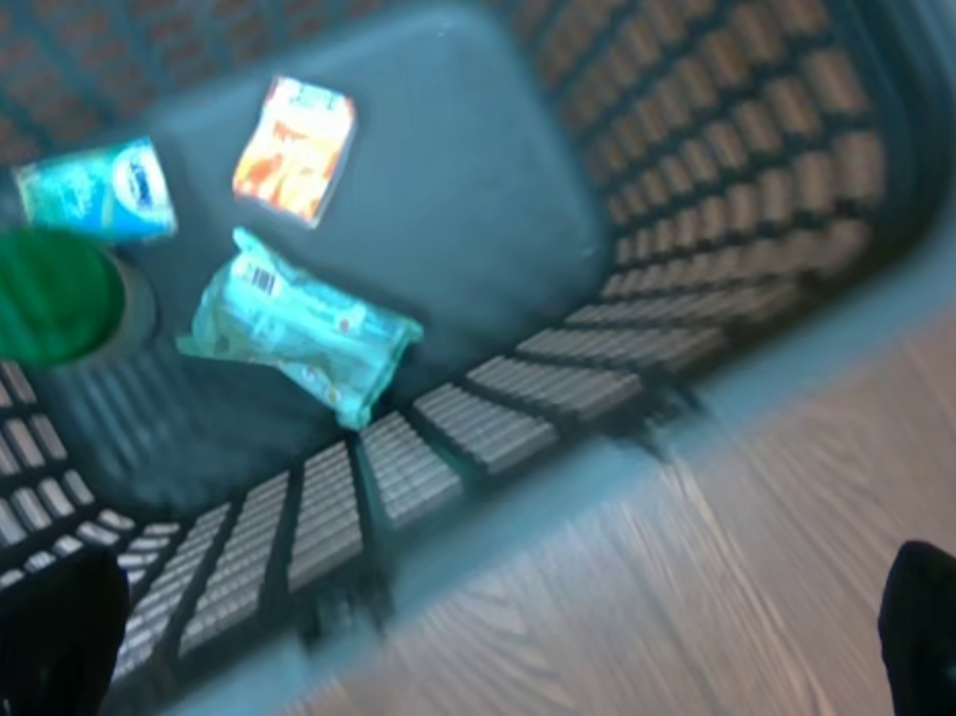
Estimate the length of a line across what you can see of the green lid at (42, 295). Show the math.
Actual size ≈ 6.3 cm
Opposite edges: (42, 229), (42, 365)
Size in the image = 365 - 229 = 136 px
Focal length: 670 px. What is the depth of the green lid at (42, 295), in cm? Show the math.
Depth = focal length * actual size / size in the image = 670 * 6.3 / 136 = 31.0 cm
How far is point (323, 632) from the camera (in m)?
0.169
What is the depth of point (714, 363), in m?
0.205
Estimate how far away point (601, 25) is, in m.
0.361
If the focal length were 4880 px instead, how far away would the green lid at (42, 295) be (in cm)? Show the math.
Depth = focal length * actual size / size in the image = 4880 * 6.3 / 136 = 226.1 cm
